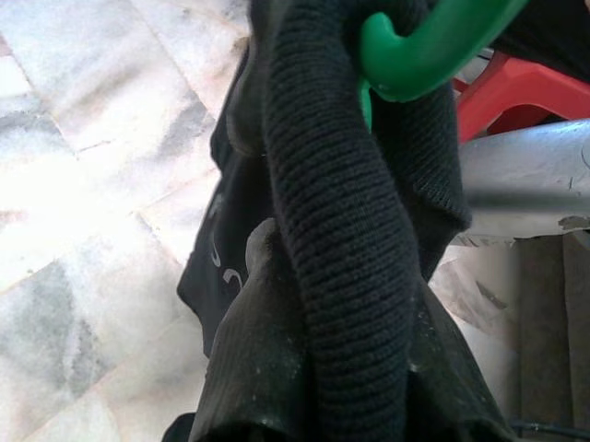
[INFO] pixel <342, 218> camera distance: 55 millimeters
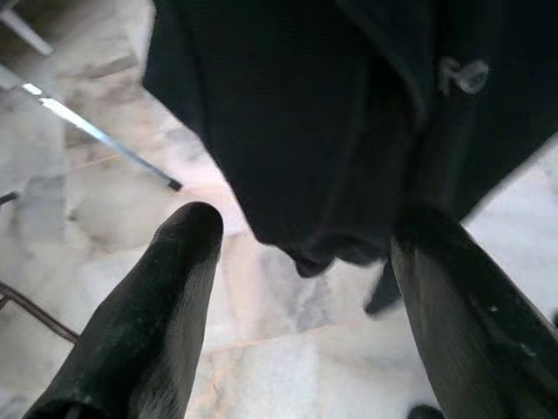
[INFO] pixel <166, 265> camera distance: 65 millimeters
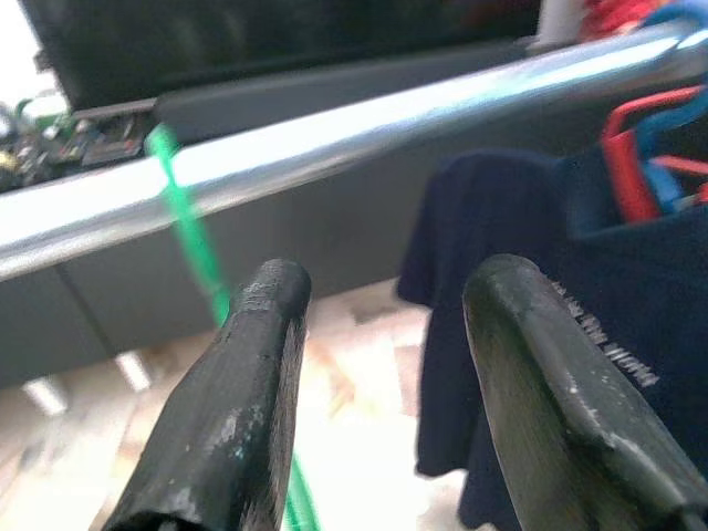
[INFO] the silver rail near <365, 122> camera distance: 151 millimeters
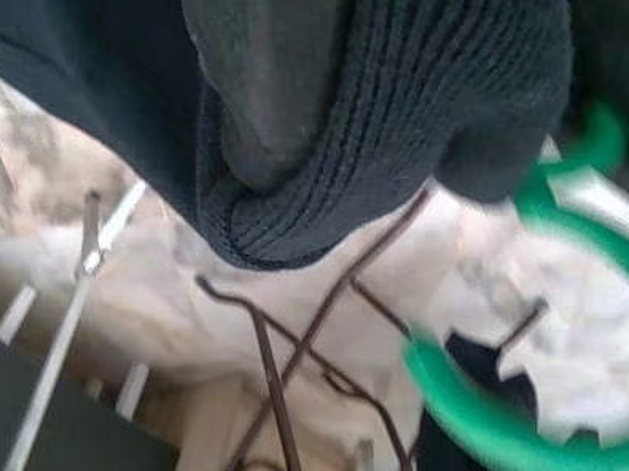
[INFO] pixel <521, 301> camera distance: 1368 millimeters
